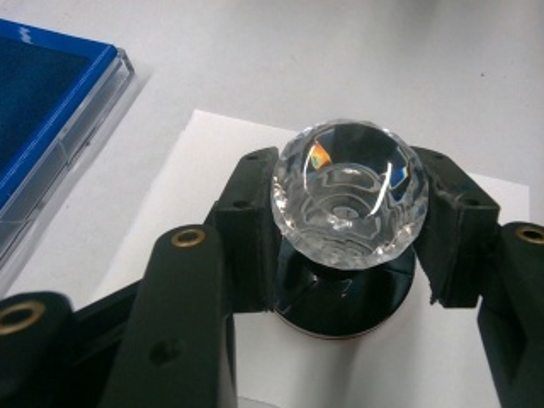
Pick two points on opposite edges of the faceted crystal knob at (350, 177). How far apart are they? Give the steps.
Actual span ≈ 3.2 cm
Edge pixels: (350, 121), (350, 269)
Span in pixels = 269 - 121 = 148 px
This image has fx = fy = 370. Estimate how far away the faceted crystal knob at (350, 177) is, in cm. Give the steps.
Depth = focal length * actual span / span in pixels = 370 * 3.2 / 148 = 8.0 cm
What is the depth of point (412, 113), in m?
0.169
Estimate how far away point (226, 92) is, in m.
0.170
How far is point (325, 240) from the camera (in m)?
0.079
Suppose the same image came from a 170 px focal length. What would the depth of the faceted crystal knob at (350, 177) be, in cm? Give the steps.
Depth = focal length * actual span / span in pixels = 170 * 3.2 / 148 = 3.7 cm
